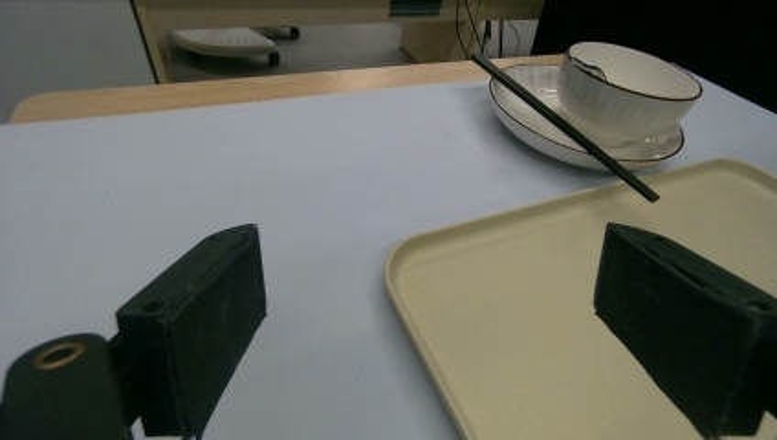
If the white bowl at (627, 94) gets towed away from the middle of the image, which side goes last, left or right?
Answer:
left
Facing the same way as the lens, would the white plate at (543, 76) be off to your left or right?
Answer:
right
